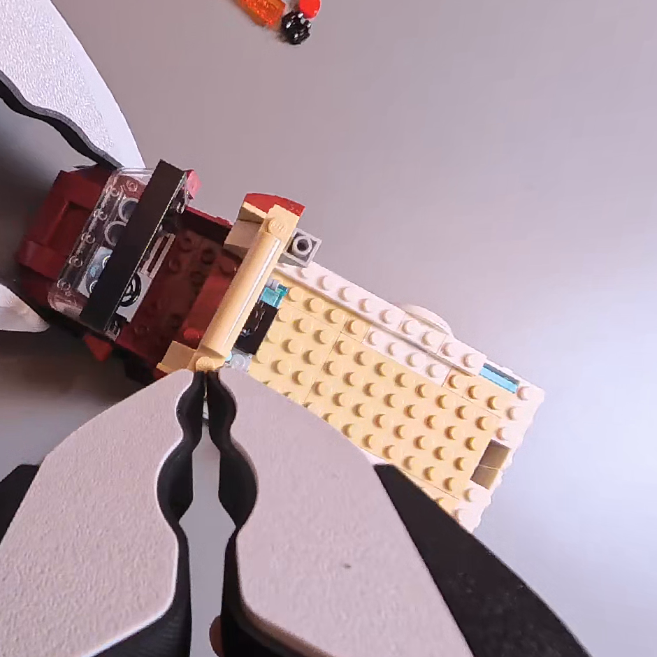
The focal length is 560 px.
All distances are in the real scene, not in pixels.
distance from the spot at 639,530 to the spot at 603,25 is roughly 19.6 cm
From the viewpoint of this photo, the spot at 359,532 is 8.2 cm away.
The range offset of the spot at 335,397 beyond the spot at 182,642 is 12.2 cm.
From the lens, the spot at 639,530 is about 24.2 cm away.
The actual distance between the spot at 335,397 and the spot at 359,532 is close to 10.9 cm.
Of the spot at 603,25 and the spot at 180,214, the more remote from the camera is the spot at 603,25.
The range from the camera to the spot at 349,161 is 23.2 cm.
